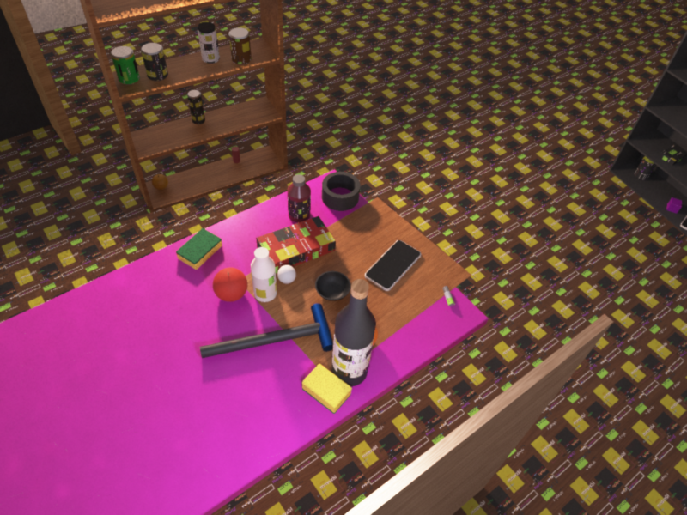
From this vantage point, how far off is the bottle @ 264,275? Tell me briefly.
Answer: The distance between the lens and the bottle @ 264,275 is 1.21m.
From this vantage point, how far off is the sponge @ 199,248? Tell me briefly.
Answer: The distance between the lens and the sponge @ 199,248 is 1.34m.
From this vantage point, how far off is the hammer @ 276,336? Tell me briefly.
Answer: The distance between the lens and the hammer @ 276,336 is 1.20m.
